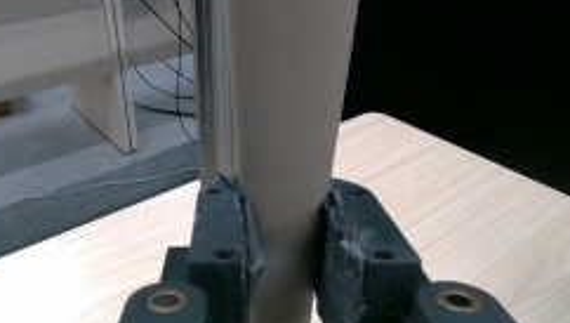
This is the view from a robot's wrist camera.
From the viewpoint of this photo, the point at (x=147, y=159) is 194.2 cm away.
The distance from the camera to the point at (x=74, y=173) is 182.3 cm.
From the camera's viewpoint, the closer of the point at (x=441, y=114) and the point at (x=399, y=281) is the point at (x=399, y=281).
